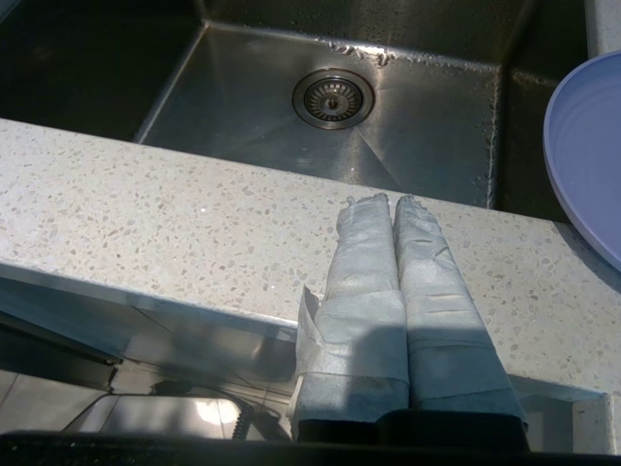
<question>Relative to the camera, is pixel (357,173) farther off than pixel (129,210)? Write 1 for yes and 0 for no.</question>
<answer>1</answer>
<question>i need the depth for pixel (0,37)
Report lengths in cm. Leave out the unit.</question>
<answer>39.8</answer>
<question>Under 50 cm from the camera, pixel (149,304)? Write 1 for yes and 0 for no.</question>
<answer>1</answer>
